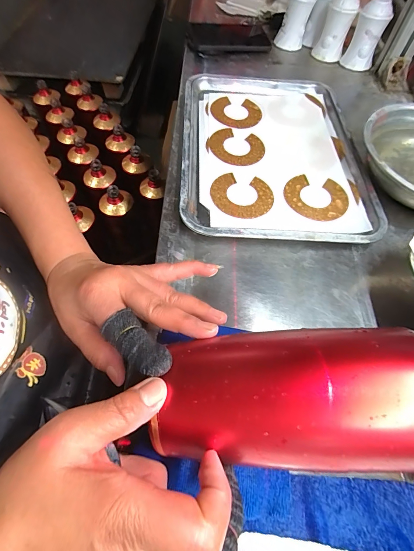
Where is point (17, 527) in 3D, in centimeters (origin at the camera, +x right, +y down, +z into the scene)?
(-9.0, 12.0, 14.0)

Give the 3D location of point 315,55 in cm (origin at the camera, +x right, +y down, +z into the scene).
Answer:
(22.4, -45.9, 61.0)

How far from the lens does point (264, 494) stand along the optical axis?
209mm

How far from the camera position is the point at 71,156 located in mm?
705

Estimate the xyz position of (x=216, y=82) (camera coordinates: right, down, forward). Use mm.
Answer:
(15, -338, 504)

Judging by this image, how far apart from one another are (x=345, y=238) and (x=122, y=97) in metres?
1.411

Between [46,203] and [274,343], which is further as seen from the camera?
[46,203]

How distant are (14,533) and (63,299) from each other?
0.145 meters

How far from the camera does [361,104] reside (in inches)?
21.26

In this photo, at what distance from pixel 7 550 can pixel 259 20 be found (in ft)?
2.993

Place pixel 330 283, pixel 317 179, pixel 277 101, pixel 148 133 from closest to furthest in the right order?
pixel 330 283 < pixel 317 179 < pixel 277 101 < pixel 148 133

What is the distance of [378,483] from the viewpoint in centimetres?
26.0

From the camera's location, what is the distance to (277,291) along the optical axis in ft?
1.107

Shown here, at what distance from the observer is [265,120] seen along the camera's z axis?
488 millimetres

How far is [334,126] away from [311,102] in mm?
65

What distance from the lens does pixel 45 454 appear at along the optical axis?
14.7 centimetres

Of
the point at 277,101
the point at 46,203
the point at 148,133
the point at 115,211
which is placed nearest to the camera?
the point at 46,203

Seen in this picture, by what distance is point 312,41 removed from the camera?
613mm

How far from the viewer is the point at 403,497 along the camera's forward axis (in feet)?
0.845

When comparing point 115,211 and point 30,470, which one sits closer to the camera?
point 30,470

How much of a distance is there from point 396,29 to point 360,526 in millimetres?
747

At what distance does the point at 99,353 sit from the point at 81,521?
0.343 feet

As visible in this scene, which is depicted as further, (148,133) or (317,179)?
(148,133)
